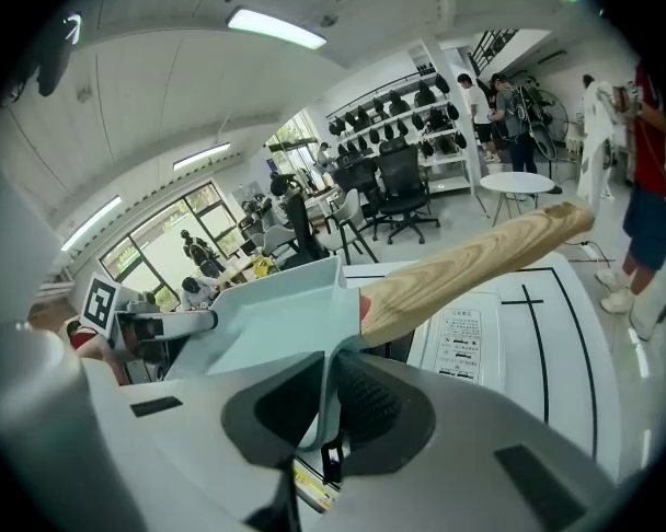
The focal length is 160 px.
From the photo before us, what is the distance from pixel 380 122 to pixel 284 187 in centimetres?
217.5

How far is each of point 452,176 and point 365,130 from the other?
1818 millimetres

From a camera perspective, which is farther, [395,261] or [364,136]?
[364,136]

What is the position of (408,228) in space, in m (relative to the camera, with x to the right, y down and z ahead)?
(0.993, -0.504, 2.059)

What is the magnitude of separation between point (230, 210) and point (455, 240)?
16.834 ft

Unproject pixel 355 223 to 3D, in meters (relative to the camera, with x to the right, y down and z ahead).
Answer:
(0.198, -0.373, 1.427)

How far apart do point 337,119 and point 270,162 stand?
3436mm

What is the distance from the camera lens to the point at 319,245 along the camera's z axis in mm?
1401

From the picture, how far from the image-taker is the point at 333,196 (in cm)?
261.1

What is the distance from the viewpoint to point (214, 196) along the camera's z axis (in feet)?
12.582

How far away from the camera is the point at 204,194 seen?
362.7cm

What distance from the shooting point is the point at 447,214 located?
191.2 cm

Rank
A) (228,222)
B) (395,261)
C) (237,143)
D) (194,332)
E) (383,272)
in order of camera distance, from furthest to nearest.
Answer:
(228,222)
(237,143)
(395,261)
(383,272)
(194,332)

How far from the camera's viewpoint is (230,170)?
387.1cm

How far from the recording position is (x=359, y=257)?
2.002 meters

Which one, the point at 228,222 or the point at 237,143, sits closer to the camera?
the point at 237,143

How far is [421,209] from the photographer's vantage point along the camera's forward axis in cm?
225.5

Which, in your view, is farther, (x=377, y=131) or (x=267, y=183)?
(x=267, y=183)

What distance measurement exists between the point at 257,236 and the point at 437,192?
10.281 feet

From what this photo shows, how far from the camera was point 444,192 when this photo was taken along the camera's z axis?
246.7cm

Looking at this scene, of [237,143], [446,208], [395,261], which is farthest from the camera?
[237,143]

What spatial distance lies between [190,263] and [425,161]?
17.982 ft

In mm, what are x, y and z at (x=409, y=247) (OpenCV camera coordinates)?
(836, -201, 1721)
